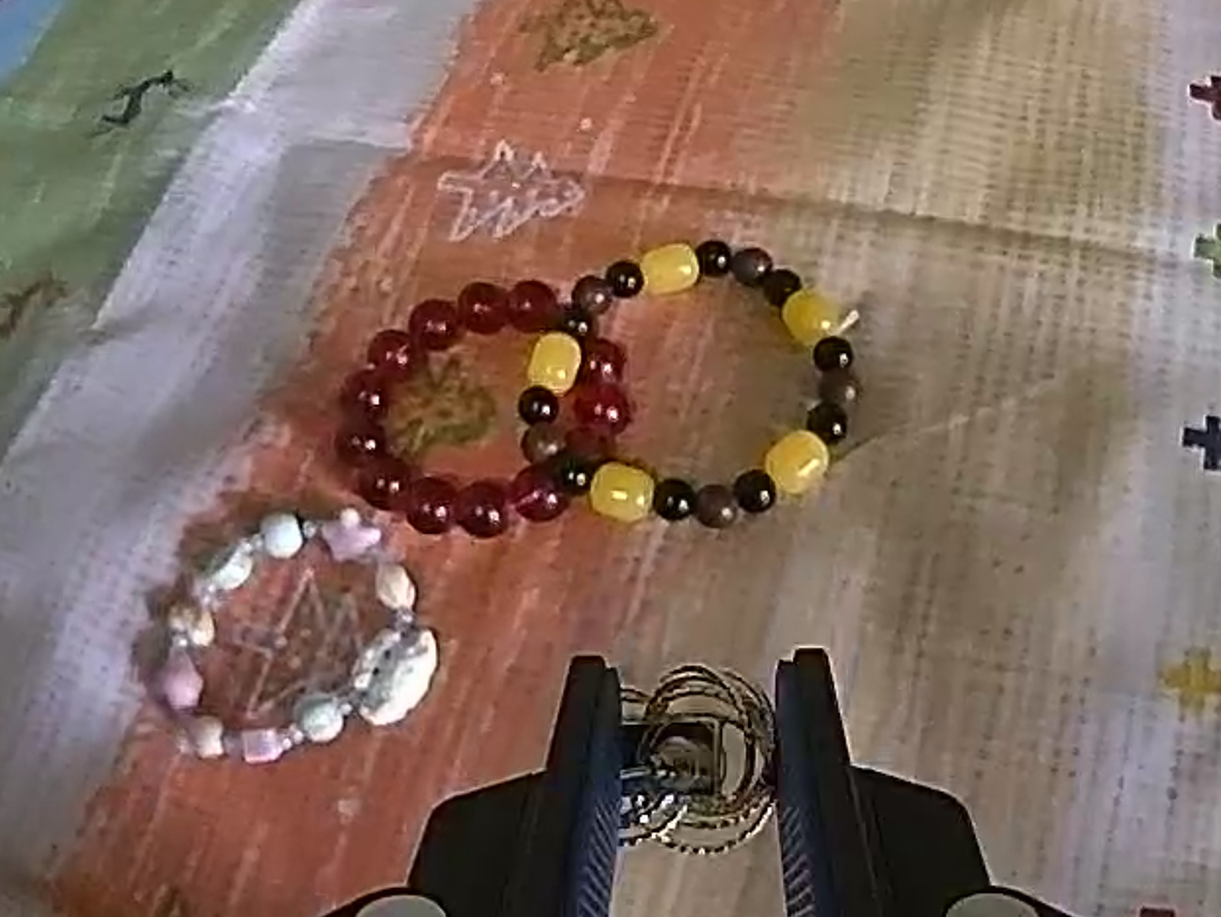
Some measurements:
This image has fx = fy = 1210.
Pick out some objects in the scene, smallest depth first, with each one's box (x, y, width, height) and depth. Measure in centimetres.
yellow black bead bracelet: [573, 238, 285, 290], 26.5 cm
red bead bracelet: [336, 279, 296, 259], 28.2 cm

